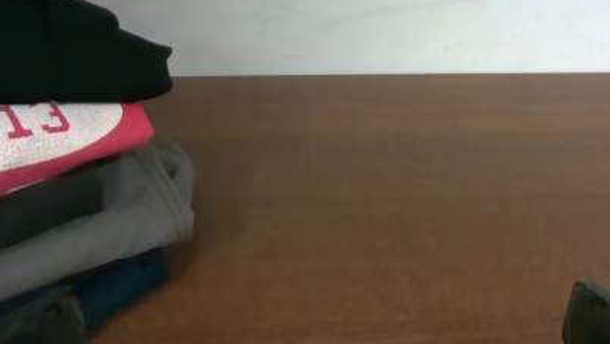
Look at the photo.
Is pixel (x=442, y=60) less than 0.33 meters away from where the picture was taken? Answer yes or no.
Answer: no
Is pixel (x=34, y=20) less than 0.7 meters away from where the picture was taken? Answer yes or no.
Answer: yes
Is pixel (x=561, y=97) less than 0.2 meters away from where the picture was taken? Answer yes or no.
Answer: no
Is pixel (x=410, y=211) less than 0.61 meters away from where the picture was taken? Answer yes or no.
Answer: yes
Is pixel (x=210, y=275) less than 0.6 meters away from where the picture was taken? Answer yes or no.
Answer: yes
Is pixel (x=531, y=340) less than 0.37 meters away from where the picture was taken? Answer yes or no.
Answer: yes
